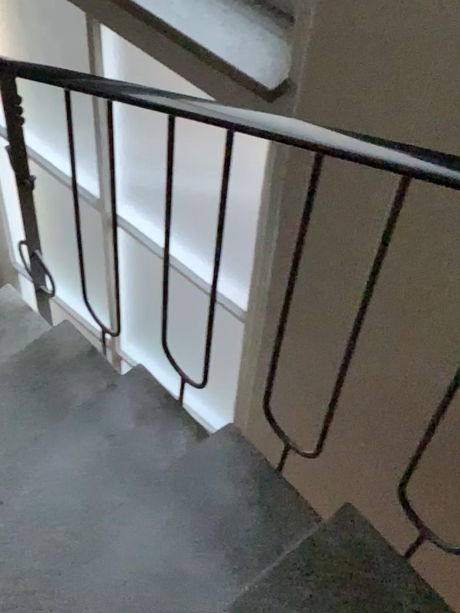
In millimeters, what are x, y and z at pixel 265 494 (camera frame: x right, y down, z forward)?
(69, 371, 1951)

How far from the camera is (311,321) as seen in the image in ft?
7.23

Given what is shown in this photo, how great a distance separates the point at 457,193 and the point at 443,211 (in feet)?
0.48

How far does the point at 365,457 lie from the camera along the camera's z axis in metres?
2.43

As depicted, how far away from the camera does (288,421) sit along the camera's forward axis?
8.27 feet

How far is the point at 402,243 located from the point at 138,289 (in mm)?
1441

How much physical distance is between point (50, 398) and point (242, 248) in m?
0.64

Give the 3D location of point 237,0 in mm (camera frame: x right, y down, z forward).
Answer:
(18, -640, 2006)

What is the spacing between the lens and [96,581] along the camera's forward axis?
1.86 metres

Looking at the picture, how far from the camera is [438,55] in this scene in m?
1.47

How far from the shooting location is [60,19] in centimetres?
278

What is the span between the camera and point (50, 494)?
2093 mm

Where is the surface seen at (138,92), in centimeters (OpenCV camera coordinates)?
(-20, -46, 205)

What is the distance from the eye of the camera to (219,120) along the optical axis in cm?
194

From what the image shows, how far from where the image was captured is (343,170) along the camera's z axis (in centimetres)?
185
